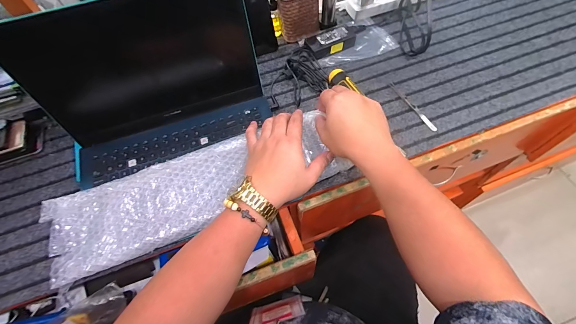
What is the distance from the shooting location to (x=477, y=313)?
0.998 ft

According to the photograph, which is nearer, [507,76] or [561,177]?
[507,76]

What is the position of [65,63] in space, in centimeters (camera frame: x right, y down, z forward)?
(-38.4, -17.0, 49.8)

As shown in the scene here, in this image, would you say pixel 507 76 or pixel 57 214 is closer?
pixel 57 214

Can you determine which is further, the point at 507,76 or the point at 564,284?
the point at 564,284

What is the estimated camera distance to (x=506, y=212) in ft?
3.874

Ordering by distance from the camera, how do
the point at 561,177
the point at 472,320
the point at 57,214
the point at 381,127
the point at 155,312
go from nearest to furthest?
the point at 472,320 → the point at 155,312 → the point at 381,127 → the point at 57,214 → the point at 561,177

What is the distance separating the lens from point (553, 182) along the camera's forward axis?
4.093 feet

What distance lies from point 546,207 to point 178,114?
1454 mm

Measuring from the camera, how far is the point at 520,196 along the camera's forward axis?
3.934 feet

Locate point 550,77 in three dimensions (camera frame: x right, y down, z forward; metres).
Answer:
(0.540, -0.174, 0.594)

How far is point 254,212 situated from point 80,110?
0.471m

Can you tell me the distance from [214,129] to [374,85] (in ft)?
1.121

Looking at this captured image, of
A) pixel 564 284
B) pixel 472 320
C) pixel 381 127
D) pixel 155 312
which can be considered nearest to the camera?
pixel 472 320

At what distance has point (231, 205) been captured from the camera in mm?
393

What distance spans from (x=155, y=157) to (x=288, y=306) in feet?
1.188

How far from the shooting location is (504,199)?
3.904 ft

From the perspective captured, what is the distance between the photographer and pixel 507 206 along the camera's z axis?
3.896ft

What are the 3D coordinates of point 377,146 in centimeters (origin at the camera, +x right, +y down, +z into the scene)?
(12.1, -2.1, 39.2)

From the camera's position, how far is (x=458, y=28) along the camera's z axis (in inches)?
26.77

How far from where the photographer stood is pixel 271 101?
578mm

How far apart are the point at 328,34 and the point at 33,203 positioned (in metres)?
0.679

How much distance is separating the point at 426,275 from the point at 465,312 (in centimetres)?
5.5
